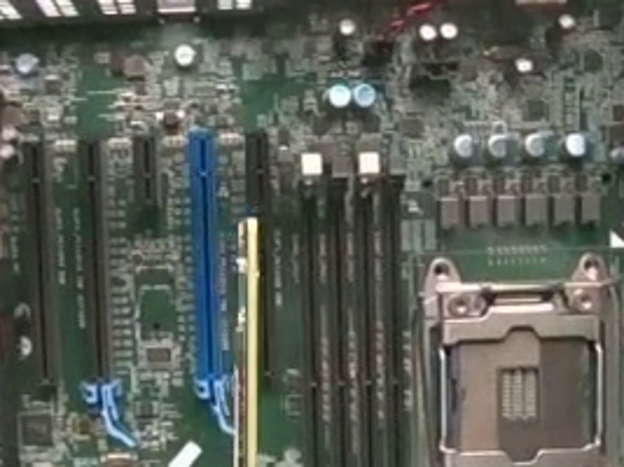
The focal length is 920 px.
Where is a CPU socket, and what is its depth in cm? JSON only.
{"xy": [522, 384], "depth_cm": 34.4}
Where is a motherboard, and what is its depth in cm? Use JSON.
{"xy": [382, 342], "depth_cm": 34.4}
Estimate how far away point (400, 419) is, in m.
0.347
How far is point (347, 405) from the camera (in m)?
0.346
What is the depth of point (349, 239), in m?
0.342
